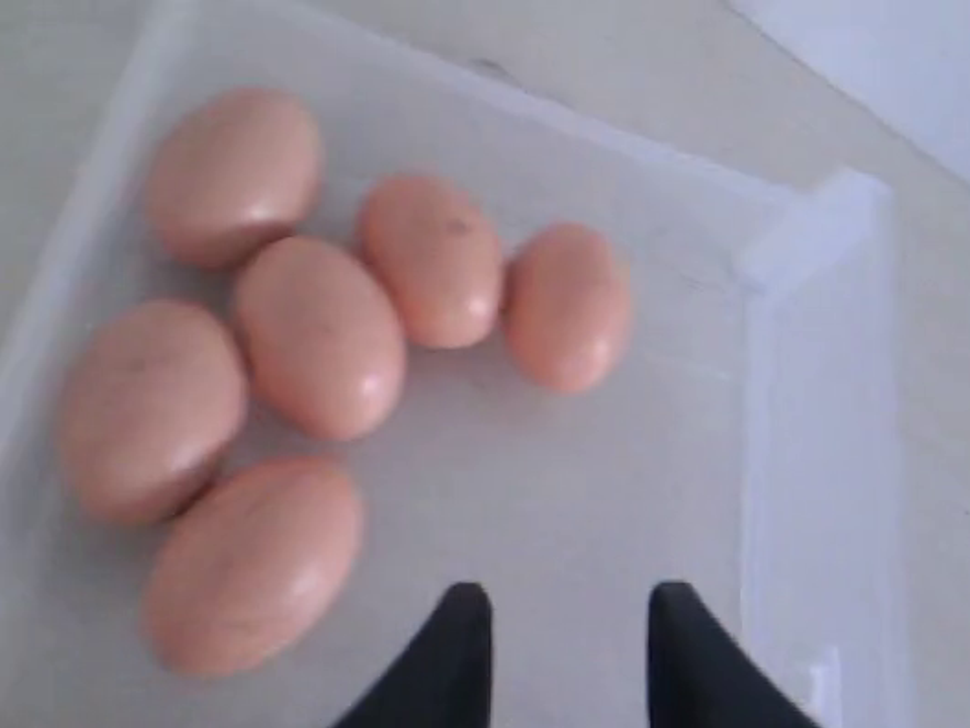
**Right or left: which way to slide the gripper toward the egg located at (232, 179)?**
left

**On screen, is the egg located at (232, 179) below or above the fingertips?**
above

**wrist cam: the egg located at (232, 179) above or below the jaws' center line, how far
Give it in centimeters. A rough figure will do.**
up 4

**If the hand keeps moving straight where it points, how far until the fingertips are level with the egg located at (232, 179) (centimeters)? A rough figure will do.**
15

